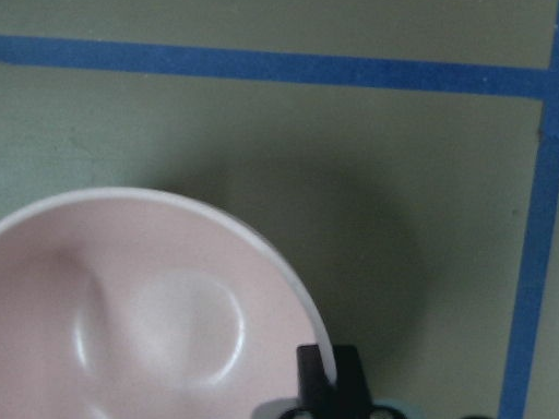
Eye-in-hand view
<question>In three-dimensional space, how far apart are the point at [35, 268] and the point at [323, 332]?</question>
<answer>9.3 centimetres.</answer>
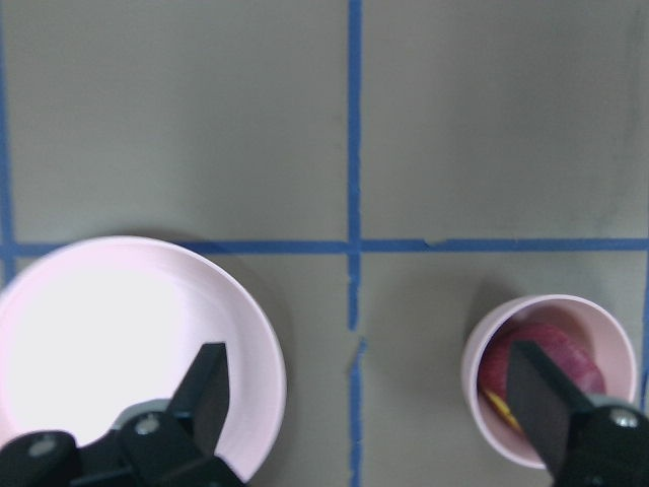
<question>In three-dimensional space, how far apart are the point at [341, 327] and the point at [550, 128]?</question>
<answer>21.9 centimetres.</answer>
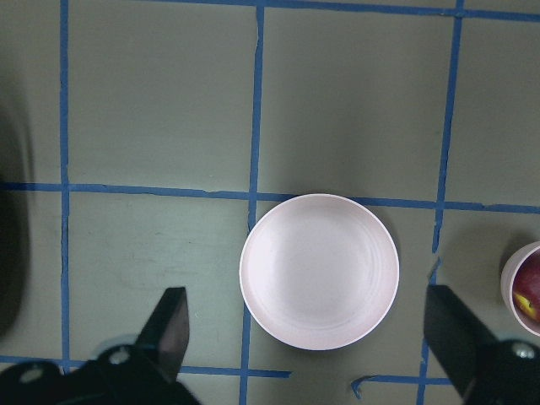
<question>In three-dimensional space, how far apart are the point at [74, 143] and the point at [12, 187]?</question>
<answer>10.0 centimetres.</answer>
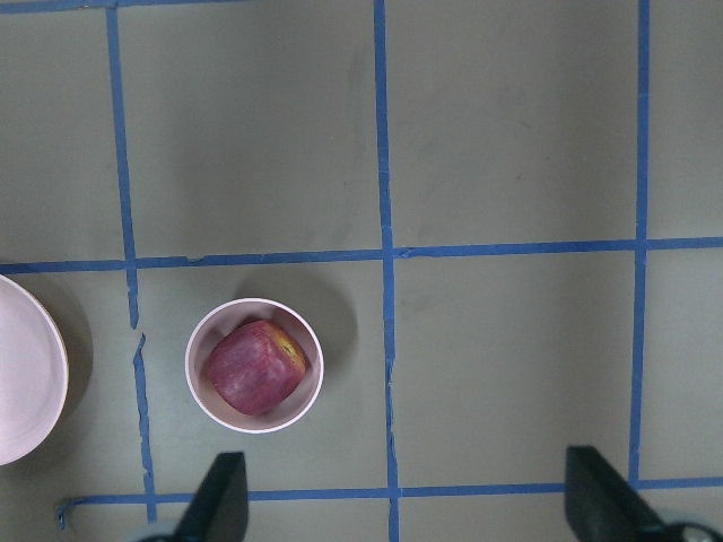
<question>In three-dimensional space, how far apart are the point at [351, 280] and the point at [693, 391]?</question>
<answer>34.6 centimetres.</answer>
